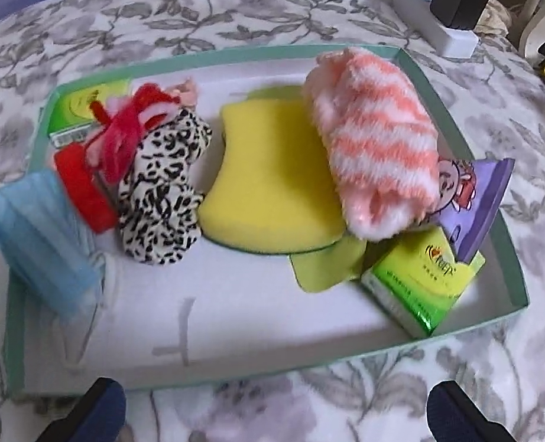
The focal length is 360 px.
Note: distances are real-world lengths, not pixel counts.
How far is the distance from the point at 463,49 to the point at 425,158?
287 millimetres

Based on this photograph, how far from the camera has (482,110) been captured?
29.3 centimetres

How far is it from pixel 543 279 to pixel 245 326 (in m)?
0.215

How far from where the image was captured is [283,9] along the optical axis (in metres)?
0.355

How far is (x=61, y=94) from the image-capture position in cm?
24.8

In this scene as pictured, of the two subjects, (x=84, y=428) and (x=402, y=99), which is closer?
(x=84, y=428)

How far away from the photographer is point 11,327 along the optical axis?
15.7 cm

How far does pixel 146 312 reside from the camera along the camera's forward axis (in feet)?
0.619

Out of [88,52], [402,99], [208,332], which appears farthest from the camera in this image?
[88,52]

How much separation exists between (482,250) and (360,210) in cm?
10.8

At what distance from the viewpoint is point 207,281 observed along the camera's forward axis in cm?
19.9

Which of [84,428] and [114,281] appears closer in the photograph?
[84,428]

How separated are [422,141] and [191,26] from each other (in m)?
0.294

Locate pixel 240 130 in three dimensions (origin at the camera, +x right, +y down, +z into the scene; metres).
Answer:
(-0.019, -0.055, 0.213)

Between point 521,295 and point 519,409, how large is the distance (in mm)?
73

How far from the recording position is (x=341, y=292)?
0.650ft

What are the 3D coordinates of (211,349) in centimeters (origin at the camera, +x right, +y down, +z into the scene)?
(-3.2, 6.7, 18.1)

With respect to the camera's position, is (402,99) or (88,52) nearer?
(402,99)

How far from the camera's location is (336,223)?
7.35 inches

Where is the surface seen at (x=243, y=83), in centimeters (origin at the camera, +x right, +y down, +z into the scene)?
(-2.3, -11.3, 28.1)

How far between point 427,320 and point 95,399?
0.155m

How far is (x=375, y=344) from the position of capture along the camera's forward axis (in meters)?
0.184

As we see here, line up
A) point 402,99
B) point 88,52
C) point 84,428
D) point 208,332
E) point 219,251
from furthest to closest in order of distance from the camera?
point 88,52 → point 219,251 → point 208,332 → point 402,99 → point 84,428
